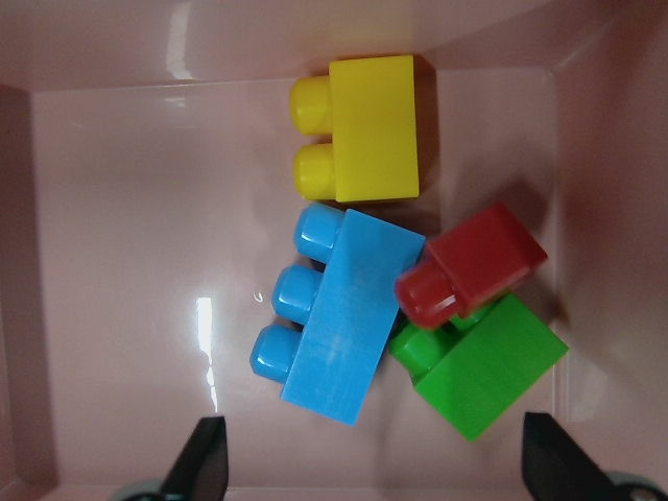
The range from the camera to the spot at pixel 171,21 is 0.178 m.
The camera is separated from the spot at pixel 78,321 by 0.261 m.
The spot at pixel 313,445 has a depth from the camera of 0.260 m.
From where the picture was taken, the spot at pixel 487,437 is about 0.254 m away.
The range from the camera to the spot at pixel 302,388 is 0.224 m.
